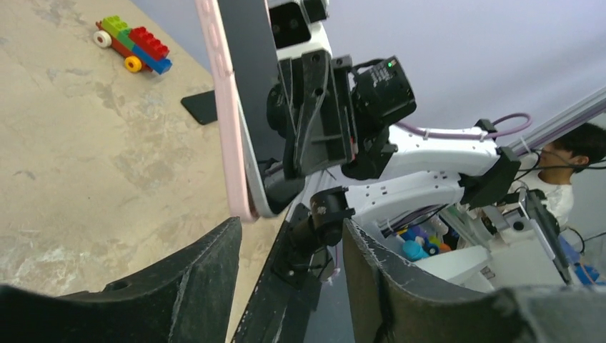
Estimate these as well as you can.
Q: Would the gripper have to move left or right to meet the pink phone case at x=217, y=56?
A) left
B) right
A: A
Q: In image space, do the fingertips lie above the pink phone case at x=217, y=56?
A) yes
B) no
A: B
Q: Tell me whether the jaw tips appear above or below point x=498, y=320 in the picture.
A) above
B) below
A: A
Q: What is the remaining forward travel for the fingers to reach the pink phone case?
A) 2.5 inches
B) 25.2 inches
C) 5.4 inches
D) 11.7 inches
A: A
